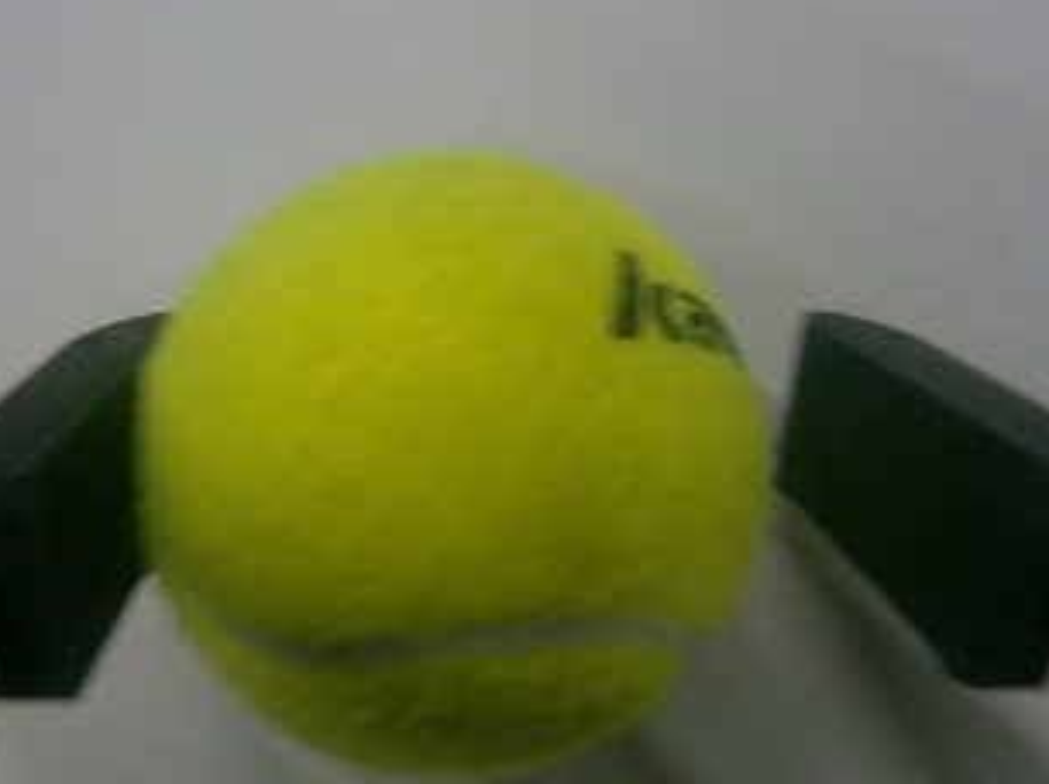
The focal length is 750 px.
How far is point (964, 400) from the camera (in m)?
0.072
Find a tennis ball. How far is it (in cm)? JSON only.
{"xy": [455, 459], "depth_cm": 4.9}
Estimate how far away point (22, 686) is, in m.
0.066
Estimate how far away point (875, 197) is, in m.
0.119
